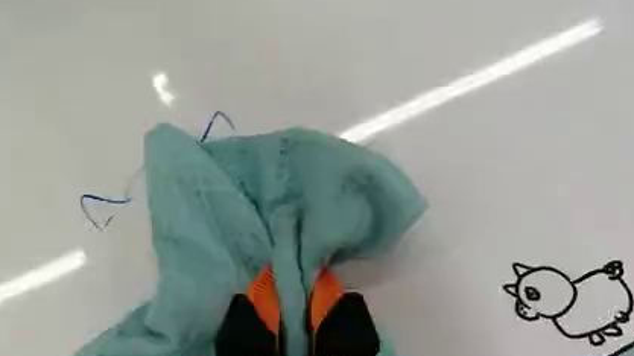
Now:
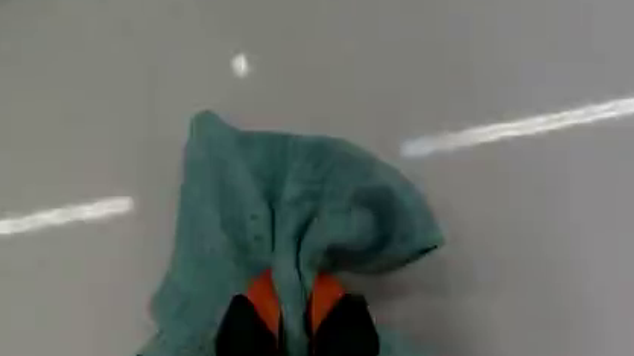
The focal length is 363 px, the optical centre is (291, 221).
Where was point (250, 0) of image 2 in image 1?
[3, 62]
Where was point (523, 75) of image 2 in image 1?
[258, 79]
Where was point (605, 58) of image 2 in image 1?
[331, 45]
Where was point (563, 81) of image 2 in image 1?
[294, 77]
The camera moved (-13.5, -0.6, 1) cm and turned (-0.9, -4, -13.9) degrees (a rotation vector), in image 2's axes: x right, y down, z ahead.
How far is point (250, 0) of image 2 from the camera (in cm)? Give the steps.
Match in image 1: (3, 62)
Lens distortion: small
Without the rotation = (3, 62) rotated by (0.9, 4, 13.9) degrees = (84, 4)
Parallax in x = 84 − 250 = -166 px
Pixels from centre = 84 − 291 = -207 px
Depth = (focal length × move right − pixels from centre × move ahead) ÷ parallax = (363 × (-13.5) − (-207) × 1) ÷ (-166) = (-4900.5 − (-207)) ÷ (-166) = -4693.5 ÷ (-166) = 28.3 cm
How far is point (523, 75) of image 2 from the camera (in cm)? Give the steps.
Match in image 1: (258, 79)
Lens distortion: small
Without the rotation = (258, 79) rotated by (0.9, 4, 13.9) degrees = (319, 72)
Parallax in x = 319 − 523 = -204 px
Pixels from centre = 319 − 291 = 28 px
Depth = (focal length × move right − pixels from centre × move ahead) ÷ parallax = (363 × (-13.5) − 28 × 1) ÷ (-204) = (-4900.5 − 28) ÷ (-204) = -4928.5 ÷ (-204) = 24.2 cm
